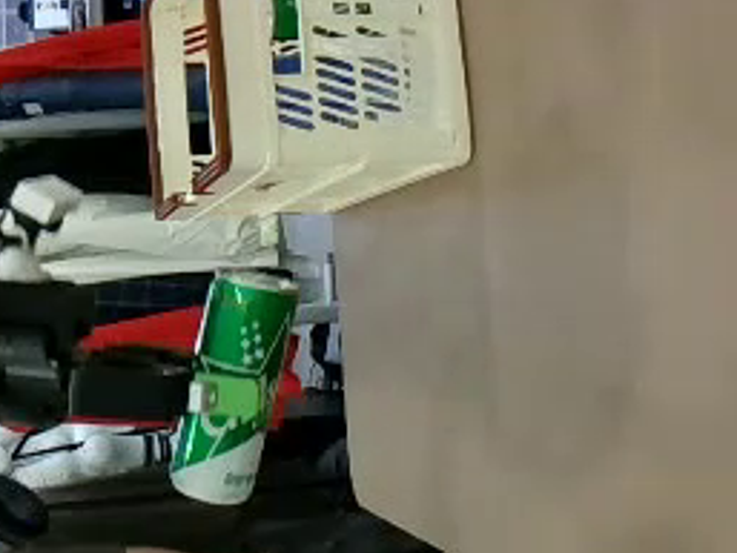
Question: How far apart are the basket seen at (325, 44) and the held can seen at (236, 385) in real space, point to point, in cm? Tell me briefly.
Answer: About 32.9 cm.

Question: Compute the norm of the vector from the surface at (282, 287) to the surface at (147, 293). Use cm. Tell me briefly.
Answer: Somewhere around 149.1 cm.

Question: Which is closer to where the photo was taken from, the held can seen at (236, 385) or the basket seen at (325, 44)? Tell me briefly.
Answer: The held can is nearer the lens.

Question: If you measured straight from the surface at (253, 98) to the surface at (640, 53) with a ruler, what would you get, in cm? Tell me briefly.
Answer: I'd say 29.4 cm.

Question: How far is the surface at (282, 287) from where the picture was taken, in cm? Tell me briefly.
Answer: It's about 59.3 cm away.

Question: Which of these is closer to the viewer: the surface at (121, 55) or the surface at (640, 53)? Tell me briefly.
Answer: I'd say the surface at (640, 53).

